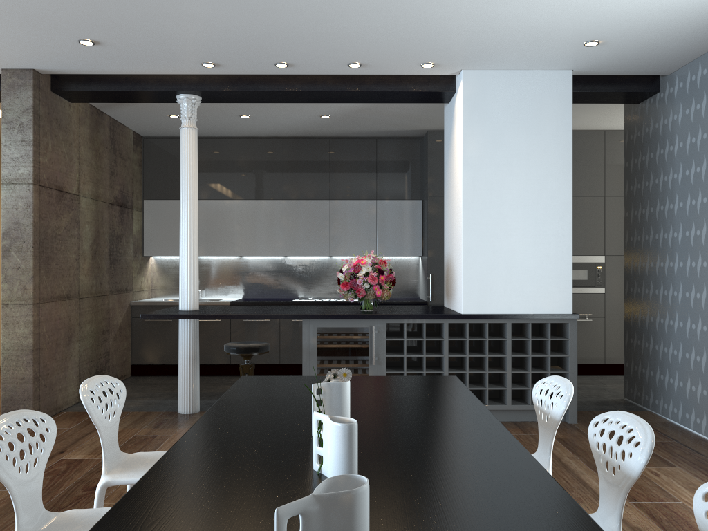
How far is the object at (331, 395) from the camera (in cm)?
227.1
